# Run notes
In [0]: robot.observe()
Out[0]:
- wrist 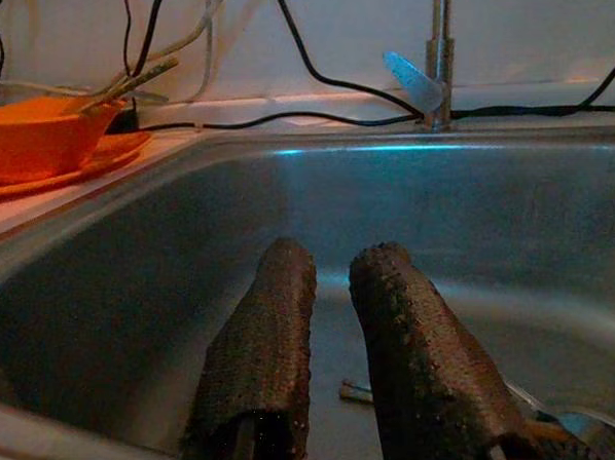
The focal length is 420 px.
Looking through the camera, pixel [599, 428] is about 28.9 cm away.
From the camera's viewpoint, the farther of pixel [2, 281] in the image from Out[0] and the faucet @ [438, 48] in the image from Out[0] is the faucet @ [438, 48] in the image from Out[0].
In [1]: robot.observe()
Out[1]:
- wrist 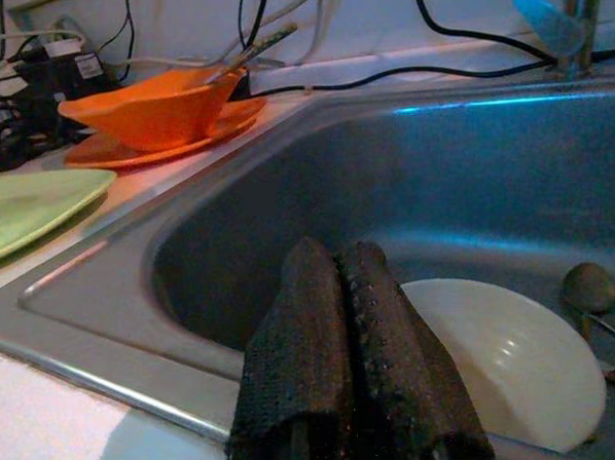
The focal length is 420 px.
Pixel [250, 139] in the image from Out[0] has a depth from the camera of 43.5 cm.
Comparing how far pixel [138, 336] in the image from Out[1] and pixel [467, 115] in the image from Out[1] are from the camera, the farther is pixel [467, 115] in the image from Out[1].
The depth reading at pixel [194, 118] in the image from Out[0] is 50.8 cm.
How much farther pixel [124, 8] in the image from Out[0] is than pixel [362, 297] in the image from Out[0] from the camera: 38.5 cm.
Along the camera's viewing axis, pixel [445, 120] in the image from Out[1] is 38.2 cm out.
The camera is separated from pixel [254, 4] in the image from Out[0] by 43.8 cm.
